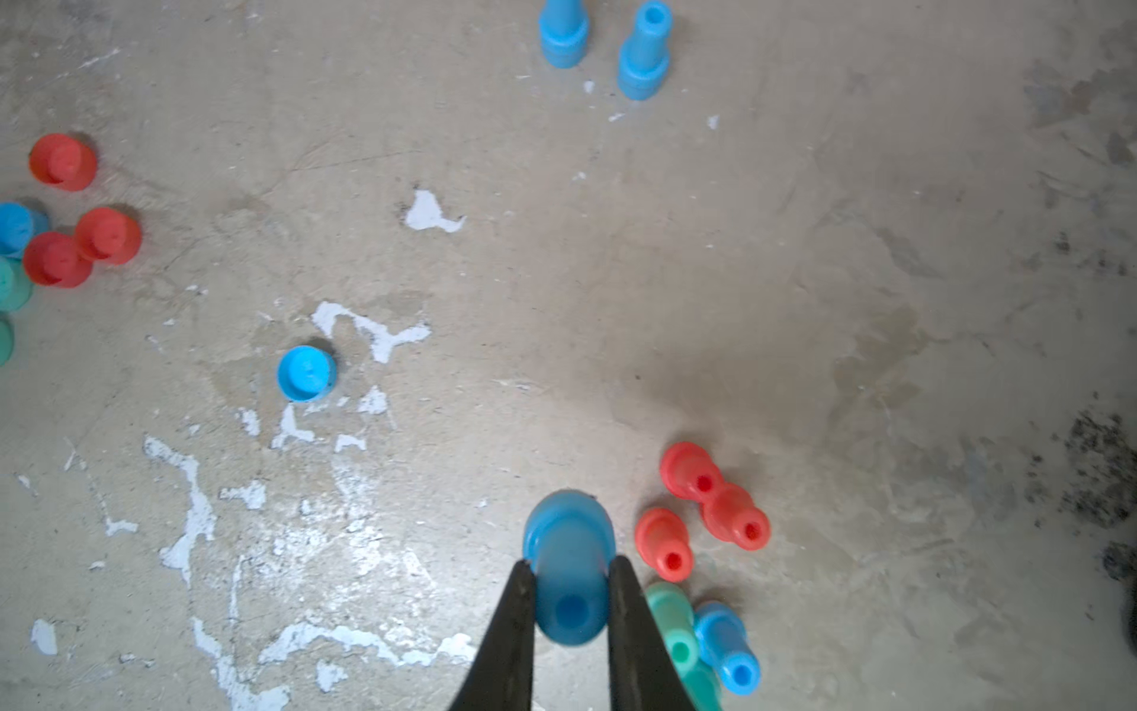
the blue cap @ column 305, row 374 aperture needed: 3 cm
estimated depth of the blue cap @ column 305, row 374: 21 cm
